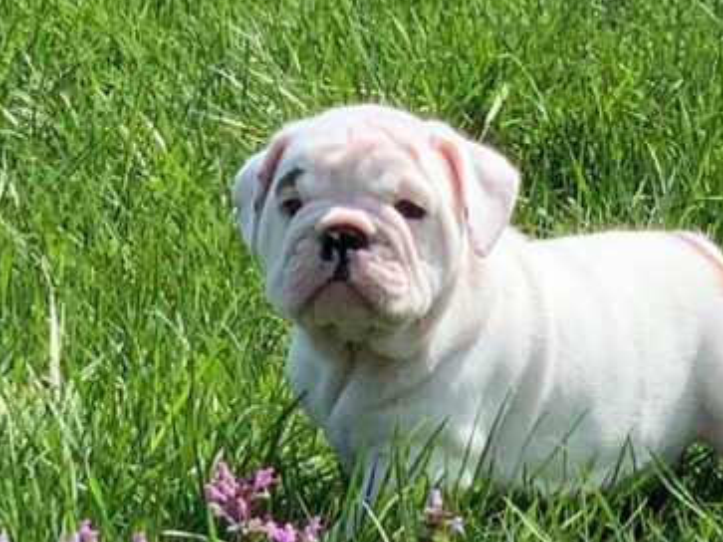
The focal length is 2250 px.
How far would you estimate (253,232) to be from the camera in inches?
121

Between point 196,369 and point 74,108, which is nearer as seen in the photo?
point 196,369

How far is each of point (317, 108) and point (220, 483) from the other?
2348 mm

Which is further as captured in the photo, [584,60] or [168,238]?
[584,60]

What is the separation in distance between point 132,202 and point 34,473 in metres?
1.38

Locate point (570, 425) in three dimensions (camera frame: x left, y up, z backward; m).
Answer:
(-0.29, -0.21, -3.10)

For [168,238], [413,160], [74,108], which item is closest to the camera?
[413,160]

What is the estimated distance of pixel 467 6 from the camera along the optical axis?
5.15 meters

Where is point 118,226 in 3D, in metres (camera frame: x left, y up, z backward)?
(0.45, 0.08, -4.14)

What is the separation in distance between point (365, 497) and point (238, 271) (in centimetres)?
96

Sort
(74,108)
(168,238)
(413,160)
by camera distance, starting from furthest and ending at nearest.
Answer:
(74,108)
(168,238)
(413,160)

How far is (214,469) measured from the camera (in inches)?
113

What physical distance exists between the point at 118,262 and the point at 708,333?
44.7 inches

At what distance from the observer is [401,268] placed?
2.87 m

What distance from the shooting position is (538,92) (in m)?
4.69

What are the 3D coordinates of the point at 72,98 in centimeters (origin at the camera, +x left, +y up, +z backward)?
(61, 37, -480)

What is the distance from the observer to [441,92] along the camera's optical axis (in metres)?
4.73

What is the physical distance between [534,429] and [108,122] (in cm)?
180

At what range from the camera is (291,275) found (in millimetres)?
2880

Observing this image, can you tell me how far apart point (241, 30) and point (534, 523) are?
99.5 inches

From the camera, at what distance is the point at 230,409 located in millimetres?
3274

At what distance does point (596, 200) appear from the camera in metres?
4.44

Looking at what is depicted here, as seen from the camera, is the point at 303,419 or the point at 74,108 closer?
the point at 303,419
